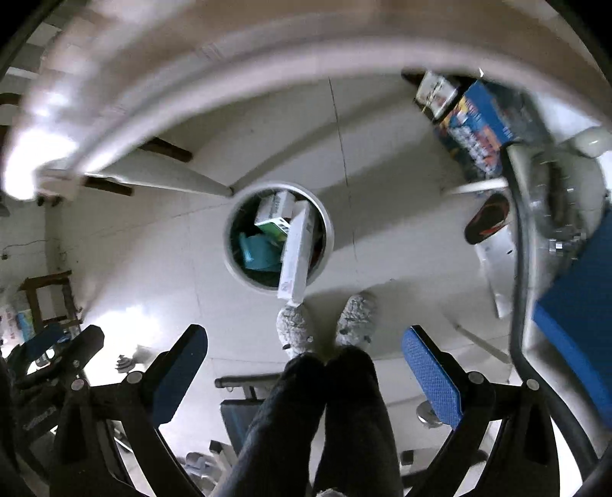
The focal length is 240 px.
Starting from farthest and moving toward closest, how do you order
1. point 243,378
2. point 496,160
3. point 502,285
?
1. point 243,378
2. point 502,285
3. point 496,160

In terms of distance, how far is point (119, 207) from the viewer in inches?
35.45

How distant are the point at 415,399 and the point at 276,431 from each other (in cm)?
65.5

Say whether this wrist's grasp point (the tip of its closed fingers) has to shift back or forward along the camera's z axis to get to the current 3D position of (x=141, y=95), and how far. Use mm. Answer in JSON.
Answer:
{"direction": "back", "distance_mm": 31}

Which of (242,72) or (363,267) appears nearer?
(242,72)

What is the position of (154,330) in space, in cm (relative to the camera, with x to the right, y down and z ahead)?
(-70.7, 33.5, 92.3)

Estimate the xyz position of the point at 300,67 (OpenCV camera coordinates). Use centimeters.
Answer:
(-0.3, -12.7, 11.9)

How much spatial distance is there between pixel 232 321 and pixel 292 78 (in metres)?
0.83

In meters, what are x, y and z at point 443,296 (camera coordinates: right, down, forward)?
(0.470, 0.126, 0.696)

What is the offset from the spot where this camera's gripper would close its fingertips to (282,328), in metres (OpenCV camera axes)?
(-0.072, 0.188, 0.615)

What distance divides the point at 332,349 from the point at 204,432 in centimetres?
93.7

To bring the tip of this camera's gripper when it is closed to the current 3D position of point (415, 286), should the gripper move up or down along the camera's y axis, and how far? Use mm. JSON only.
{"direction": "down", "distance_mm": 54}

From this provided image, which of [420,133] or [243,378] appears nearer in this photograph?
[420,133]

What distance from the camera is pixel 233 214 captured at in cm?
52.0

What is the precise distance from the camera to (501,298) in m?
0.64

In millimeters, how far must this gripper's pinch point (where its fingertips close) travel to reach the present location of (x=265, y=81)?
165

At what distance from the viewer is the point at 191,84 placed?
111 mm

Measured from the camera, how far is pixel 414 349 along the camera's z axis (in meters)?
0.11

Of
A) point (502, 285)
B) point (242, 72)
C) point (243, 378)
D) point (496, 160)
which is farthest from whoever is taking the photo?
point (243, 378)

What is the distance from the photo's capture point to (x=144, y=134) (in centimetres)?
15.9

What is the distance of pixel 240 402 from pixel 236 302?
41.8 centimetres

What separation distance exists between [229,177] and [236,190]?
0.06 metres

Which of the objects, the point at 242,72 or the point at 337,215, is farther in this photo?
the point at 337,215

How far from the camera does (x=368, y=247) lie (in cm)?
72.6

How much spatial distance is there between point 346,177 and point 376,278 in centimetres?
33.5

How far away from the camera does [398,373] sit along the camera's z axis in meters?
0.75

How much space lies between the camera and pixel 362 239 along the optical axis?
727 millimetres
